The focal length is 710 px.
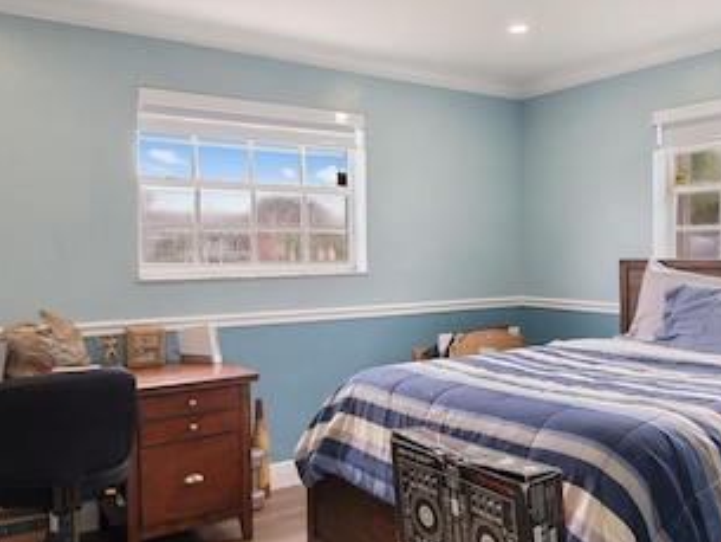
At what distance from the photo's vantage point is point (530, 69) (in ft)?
14.8

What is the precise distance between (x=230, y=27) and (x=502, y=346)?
2.49m

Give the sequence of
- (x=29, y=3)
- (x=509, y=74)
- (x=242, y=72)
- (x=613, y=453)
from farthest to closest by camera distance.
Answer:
(x=509, y=74), (x=242, y=72), (x=29, y=3), (x=613, y=453)

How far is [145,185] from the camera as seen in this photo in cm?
373

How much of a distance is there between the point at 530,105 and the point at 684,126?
1.20m

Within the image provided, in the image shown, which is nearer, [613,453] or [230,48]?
[613,453]

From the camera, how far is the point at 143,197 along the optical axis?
3737mm

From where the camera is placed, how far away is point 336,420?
9.37 feet

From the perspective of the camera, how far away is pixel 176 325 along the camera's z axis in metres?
3.68

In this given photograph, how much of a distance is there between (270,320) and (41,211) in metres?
1.27

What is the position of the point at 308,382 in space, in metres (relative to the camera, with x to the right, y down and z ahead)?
(-0.28, 0.62, 4.12)

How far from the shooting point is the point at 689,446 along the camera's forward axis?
1.94 meters

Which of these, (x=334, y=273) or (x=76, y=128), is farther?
(x=334, y=273)

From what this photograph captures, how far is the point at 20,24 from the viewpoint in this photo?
3300 mm

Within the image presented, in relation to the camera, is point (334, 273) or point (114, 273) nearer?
point (114, 273)

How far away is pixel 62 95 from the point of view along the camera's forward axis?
134 inches

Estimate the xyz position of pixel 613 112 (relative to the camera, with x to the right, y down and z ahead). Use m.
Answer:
(1.55, -0.97, 4.22)

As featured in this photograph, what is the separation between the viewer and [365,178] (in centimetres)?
429

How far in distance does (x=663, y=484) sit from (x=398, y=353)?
267cm

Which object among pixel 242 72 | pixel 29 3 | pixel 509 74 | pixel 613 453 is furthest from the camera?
pixel 509 74

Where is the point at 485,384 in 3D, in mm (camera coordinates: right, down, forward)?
(461, 408, 2590)

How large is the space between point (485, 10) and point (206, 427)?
2.33 m

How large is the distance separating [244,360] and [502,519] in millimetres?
2326
